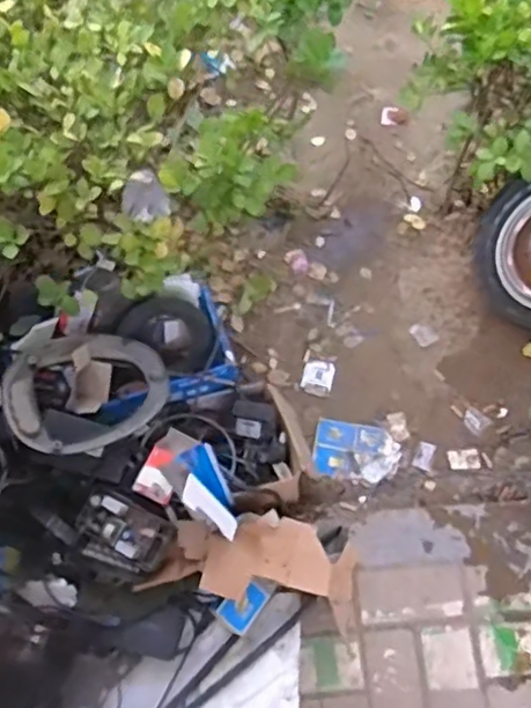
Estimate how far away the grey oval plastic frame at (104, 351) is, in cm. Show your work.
Edge pixels: (2, 395), (168, 395)
Physical size ≈ 28.6 cm
Size in the image = 168 − 2 = 166 px
Focal length ≈ 700 px
Distance = focal length × physical size ÷ size in the image = 700 × 28.6 ÷ 166 = 120.6 cm
